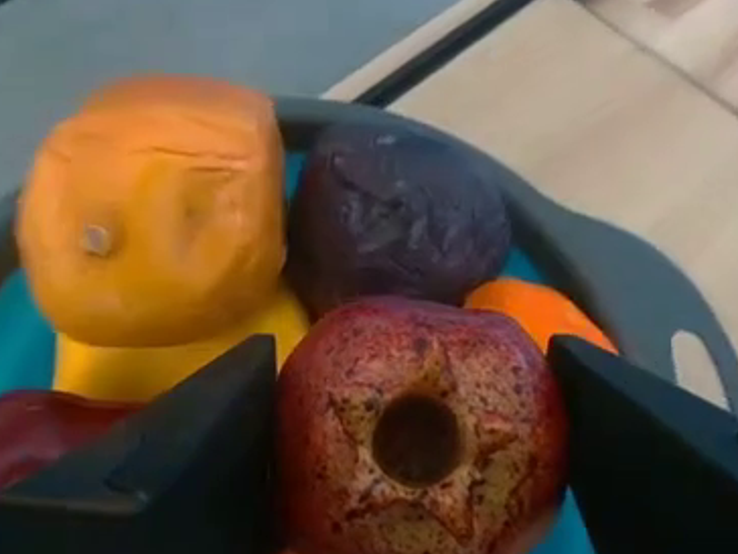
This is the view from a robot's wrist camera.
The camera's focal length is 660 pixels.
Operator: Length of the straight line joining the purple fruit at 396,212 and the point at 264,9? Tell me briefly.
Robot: Going straight from the purple fruit at 396,212 to the point at 264,9 covers 1503 millimeters.
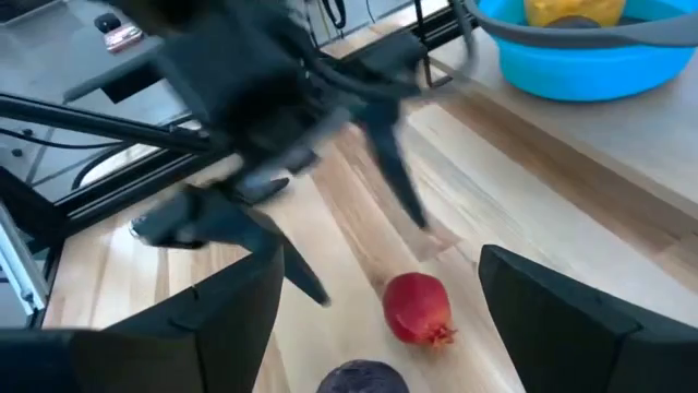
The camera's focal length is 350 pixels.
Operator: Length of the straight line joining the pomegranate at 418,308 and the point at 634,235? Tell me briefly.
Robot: Going straight from the pomegranate at 418,308 to the point at 634,235 covers 171 millimeters.
